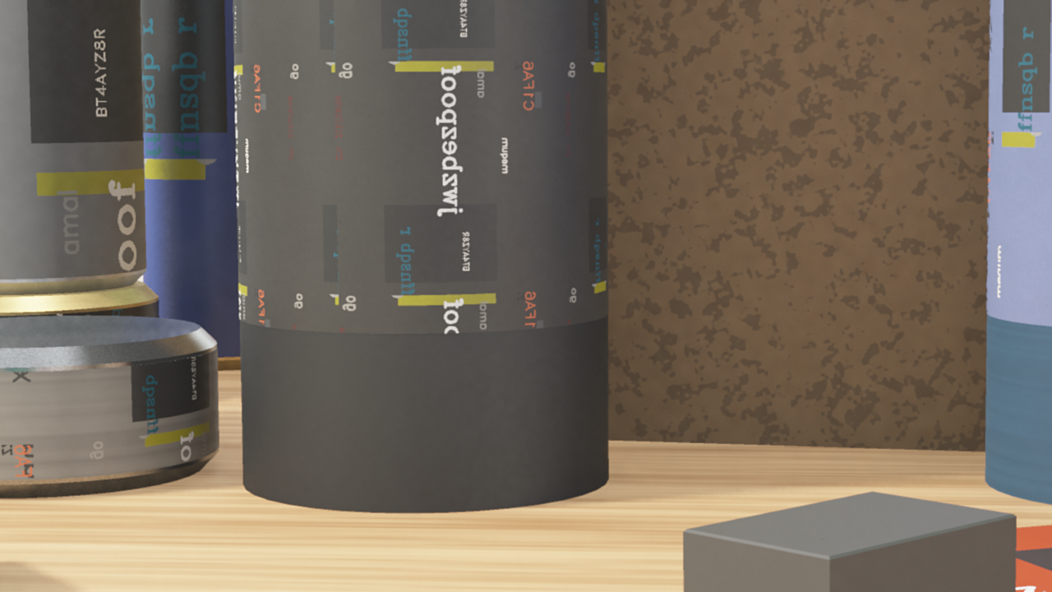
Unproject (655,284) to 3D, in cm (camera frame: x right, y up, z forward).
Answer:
(3.4, 0.3, 56.9)

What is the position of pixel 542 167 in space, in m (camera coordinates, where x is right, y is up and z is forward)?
(0.004, 0.029, 0.479)

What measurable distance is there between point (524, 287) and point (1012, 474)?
12.0 cm

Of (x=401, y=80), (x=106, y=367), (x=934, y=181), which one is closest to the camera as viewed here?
(x=401, y=80)

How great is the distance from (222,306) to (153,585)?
0.329 meters

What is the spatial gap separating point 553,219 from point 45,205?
0.209m

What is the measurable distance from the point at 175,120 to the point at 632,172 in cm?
21.6

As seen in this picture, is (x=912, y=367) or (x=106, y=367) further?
(x=912, y=367)

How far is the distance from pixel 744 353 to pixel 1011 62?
11.8cm

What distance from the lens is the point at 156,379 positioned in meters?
0.506

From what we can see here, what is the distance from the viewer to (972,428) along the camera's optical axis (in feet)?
1.813

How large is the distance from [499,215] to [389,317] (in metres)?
0.033

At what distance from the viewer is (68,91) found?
63.1 cm

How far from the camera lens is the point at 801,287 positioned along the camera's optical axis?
56.0 cm

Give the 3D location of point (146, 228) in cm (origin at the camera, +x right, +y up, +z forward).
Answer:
(-13.1, 2.3, 73.9)

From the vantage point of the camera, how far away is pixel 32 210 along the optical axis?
62.9 cm

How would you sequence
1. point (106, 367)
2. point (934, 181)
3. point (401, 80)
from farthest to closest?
point (934, 181)
point (106, 367)
point (401, 80)

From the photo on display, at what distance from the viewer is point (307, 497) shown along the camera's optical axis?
483 mm

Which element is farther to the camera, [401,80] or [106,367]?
[106,367]

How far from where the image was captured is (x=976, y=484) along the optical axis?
50.6cm

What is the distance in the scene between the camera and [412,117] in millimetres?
467

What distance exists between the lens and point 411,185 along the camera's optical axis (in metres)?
0.469
